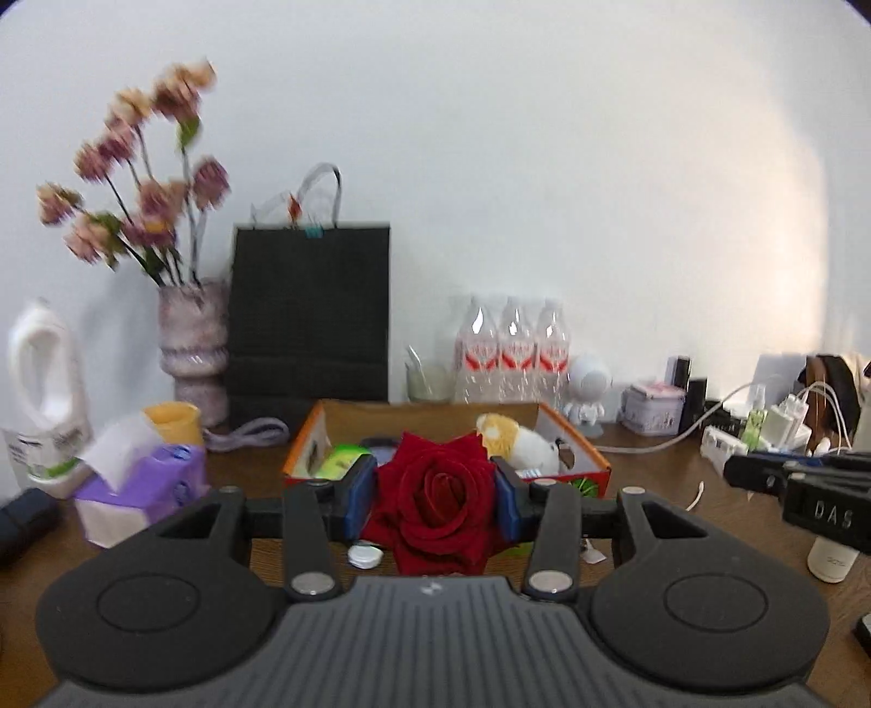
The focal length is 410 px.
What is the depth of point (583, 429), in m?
0.69
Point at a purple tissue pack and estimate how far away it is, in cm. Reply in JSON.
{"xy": [164, 480], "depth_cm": 31.7}
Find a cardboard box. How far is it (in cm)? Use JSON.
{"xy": [333, 421], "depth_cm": 58.2}
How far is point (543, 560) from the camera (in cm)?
6.6
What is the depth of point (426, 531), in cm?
12.2
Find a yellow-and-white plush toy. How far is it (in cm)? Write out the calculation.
Position in the image: (521, 446)
Edges: (476, 424), (558, 467)
Span in pixels = √((558 - 476)² + (467 - 424)²) = 93 px
True span ≈ 11.8 cm
Distance from the camera = focal length × true span / span in pixels = 410 × 11.8 / 93 = 52.0 cm
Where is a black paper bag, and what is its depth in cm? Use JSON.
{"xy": [310, 293], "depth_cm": 57.7}
